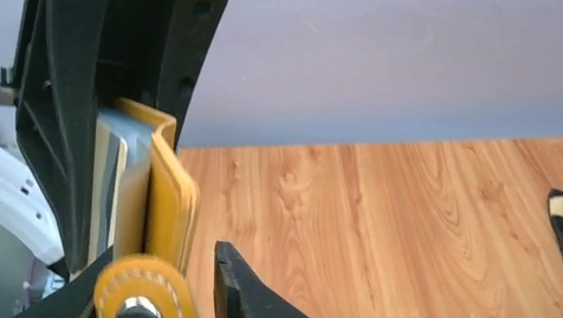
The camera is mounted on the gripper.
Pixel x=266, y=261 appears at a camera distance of 25.1 inches.
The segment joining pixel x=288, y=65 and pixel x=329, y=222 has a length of 9.0 inches.
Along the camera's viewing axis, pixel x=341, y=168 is 29.8 inches out.
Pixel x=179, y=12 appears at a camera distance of 7.7 inches.
